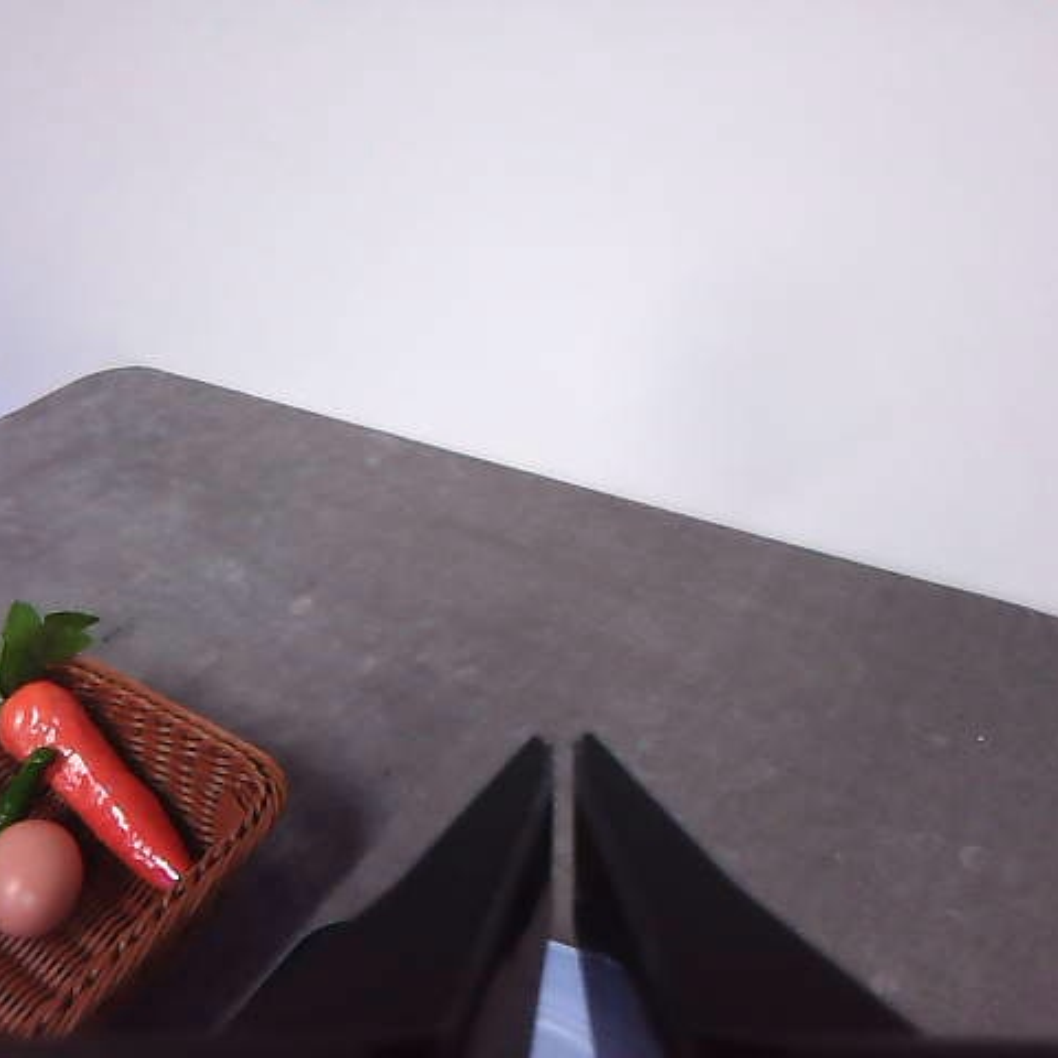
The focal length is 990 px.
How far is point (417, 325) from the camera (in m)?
0.76
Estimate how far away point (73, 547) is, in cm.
73.8
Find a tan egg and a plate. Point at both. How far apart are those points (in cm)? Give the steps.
Tan egg: pixel (27, 873), depth ≈ 43.4 cm
Plate: pixel (563, 1019), depth ≈ 41.1 cm
Gap in the image plane ≈ 23.8 cm
Depth gap = 43.4 - 41.1 = 2.3 cm
Straight-line distance = √(gap in the image plane² + depth gap²) = √(23.8² + 2.3²) = 23.9 cm
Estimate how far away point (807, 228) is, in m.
0.57
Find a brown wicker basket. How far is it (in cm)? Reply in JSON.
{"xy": [230, 829], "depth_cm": 45.3}
